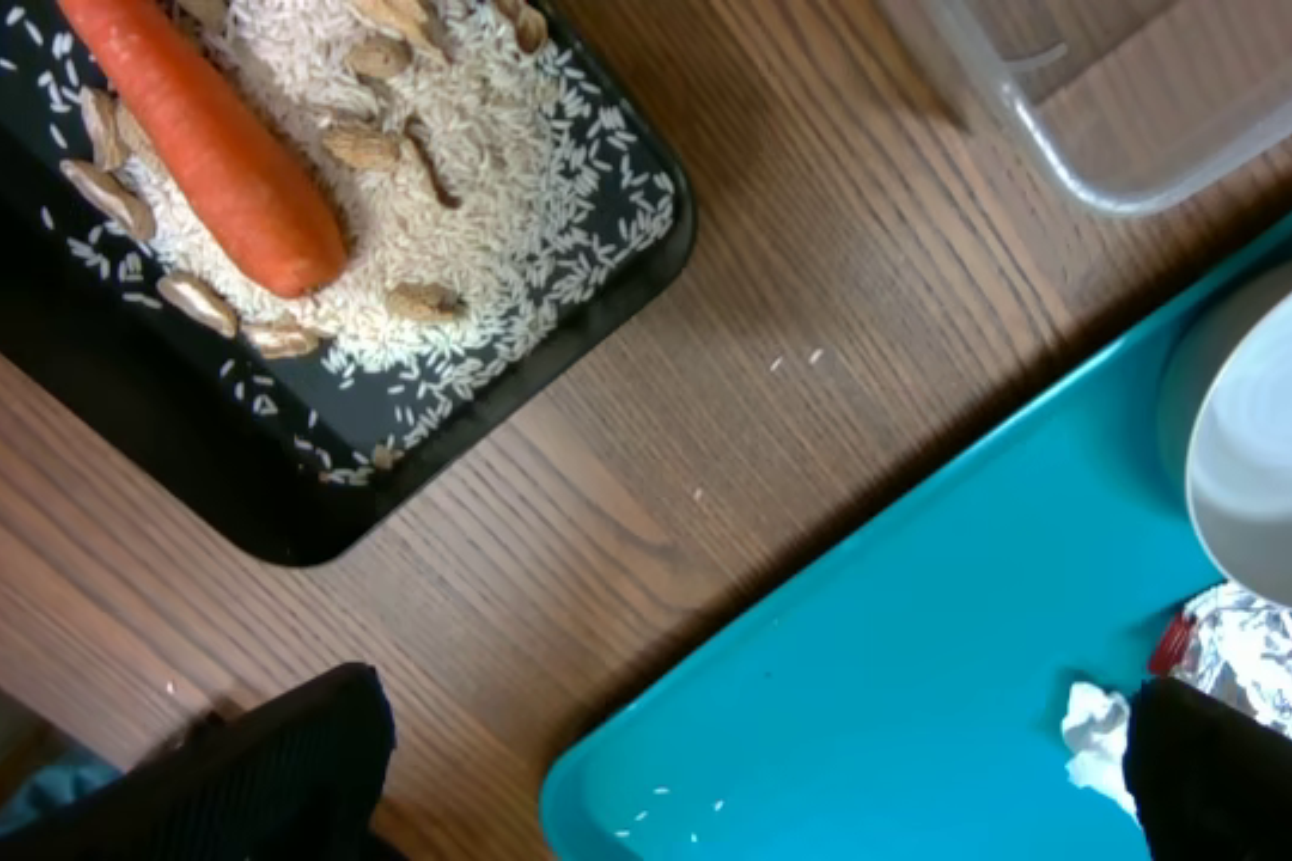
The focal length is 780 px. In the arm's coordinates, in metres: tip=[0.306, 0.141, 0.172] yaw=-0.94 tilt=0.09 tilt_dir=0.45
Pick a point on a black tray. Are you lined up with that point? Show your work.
Black tray: pixel (128, 362)
Where the gripper would land: (750, 343)
Offset right in the image ≈ -0.199 m
Offset up in the image ≈ -0.003 m
Image right, in the arm's axes = (cos(yaw), sin(yaw)) = (cos(-0.94), sin(-0.94)) = (0.590, -0.808)
Image up, in the arm's axes = (-sin(yaw), cos(yaw)) = (0.808, 0.590)
Move = offset right × image right + offset up × image up = -0.199 × (0.590, -0.808) + (-0.003) × (0.808, 0.590) = (-0.120, 0.159) m
New position = tip + move = (0.306, 0.141) + (-0.120, 0.159) = (0.186, 0.300) m
Length of the move = √((-0.120)² + 0.159²) = 0.199 m
Lined up (within 0.02 m)? 0.199 ≥ 0.02, so no
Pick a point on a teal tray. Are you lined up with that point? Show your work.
Teal tray: pixel (845, 737)
Where the gripper would land: (750, 343)
Offset right in the image ≈ 0.041 m
Offset up in the image ≈ -0.166 m
Image right, in the arm's axes = (cos(yaw), sin(yaw)) = (cos(-0.94), sin(-0.94)) = (0.590, -0.808)
Image up, in the arm's axes = (-sin(yaw), cos(yaw)) = (0.808, 0.590)
Move = offset right × image right + offset up × image up = 0.041 × (0.590, -0.808) + (-0.166) × (0.808, 0.590) = (-0.110, -0.131) m
New position = tip + move = (0.306, 0.141) + (-0.110, -0.131) = (0.196, 0.010) m
Length of the move = √((-0.110)² + (-0.131)²) = 0.171 m
Lined up (within 0.02 m)? 0.171 ≥ 0.02, so no
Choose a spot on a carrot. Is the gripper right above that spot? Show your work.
Carrot: pixel (261, 206)
Where the gripper would land: (750, 343)
Offset right in the image ≈ -0.136 m
Offset up in the image ≈ 0.046 m
Image right, in the arm's axes = (cos(yaw), sin(yaw)) = (cos(-0.94), sin(-0.94)) = (0.590, -0.808)
Image up, in the arm's axes = (-sin(yaw), cos(yaw)) = (0.808, 0.590)
Move = offset right × image right + offset up × image up = -0.136 × (0.590, -0.808) + 0.046 × (0.808, 0.590) = (-0.043, 0.137) m
New position = tip + move = (0.306, 0.141) + (-0.043, 0.137) = (0.263, 0.278) m
Length of the move = √((-0.043)² + 0.137²) = 0.144 m
Lined up (within 0.02 m)? 0.144 ≥ 0.02, so no
